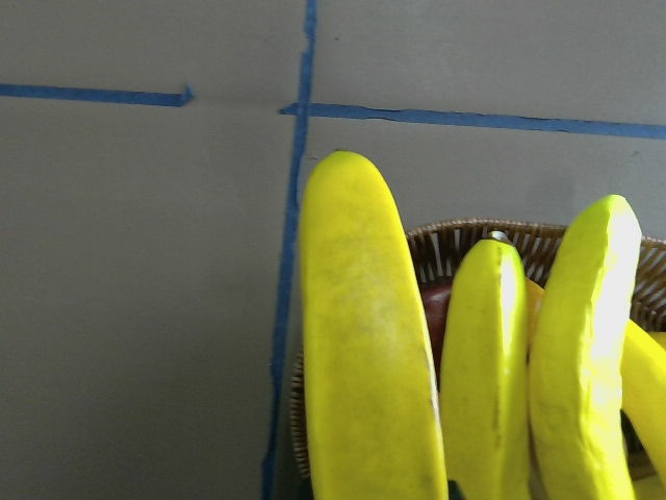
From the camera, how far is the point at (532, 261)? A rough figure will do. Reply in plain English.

Around 309 mm.

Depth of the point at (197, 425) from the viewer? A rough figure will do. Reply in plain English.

Roughly 340 mm from the viewpoint.

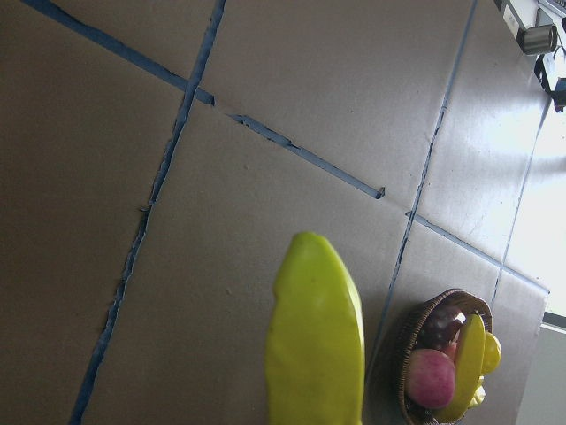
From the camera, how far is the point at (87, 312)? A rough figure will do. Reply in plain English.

Around 323 mm.

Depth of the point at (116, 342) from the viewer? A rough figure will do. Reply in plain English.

Roughly 341 mm from the viewpoint.

